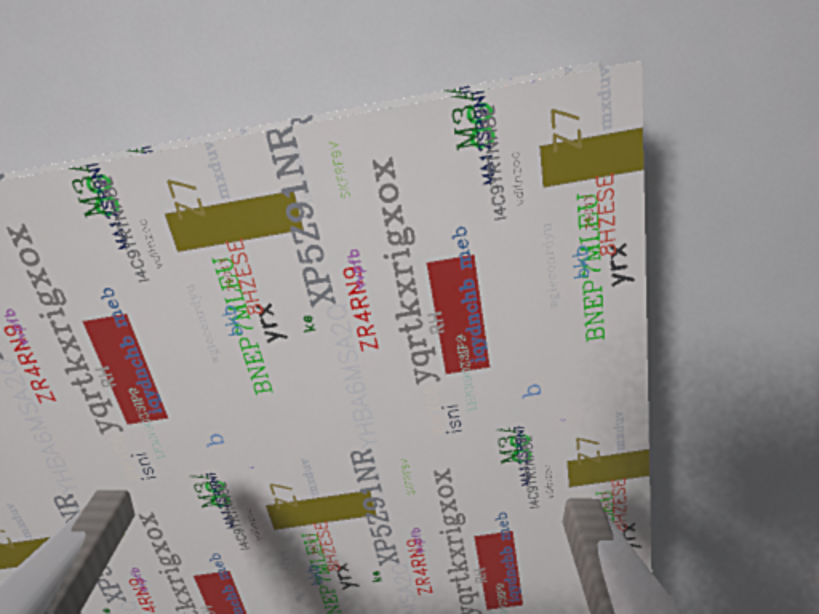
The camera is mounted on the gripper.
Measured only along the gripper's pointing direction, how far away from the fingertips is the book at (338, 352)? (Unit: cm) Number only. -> 2.6
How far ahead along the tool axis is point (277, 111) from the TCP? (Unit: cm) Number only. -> 5.5
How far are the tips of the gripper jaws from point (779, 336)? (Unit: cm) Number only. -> 12.4
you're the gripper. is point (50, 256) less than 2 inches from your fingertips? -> Nope.
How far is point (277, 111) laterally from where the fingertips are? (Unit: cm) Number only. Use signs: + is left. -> 1.9
